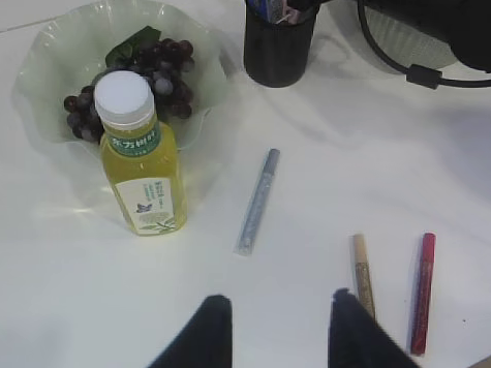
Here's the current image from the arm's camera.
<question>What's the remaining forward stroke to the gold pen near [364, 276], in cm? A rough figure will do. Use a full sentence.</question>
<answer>Depth-wise, along the approach, the gold pen near [364, 276] lies in front of the fingers by 35 cm.</answer>
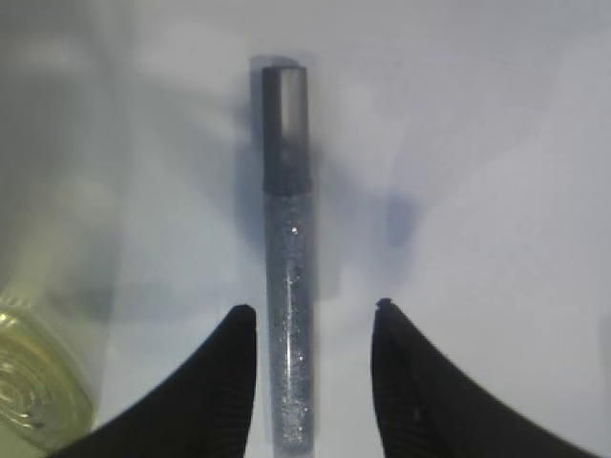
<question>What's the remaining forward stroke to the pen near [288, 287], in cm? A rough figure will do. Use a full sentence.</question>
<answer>Depth-wise, along the approach, the pen near [288, 287] lies in front of the fingers by 2 cm.</answer>
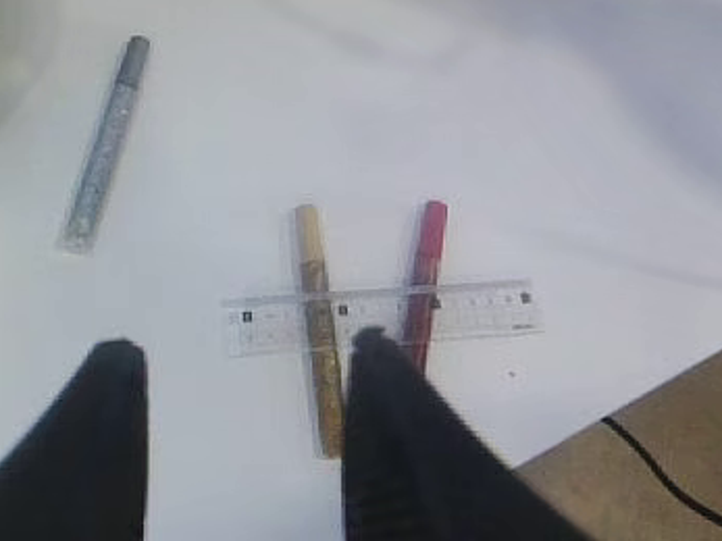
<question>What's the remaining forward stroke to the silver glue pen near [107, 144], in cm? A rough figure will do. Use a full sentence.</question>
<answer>Depth-wise, along the approach, the silver glue pen near [107, 144] lies in front of the fingers by 40 cm.</answer>
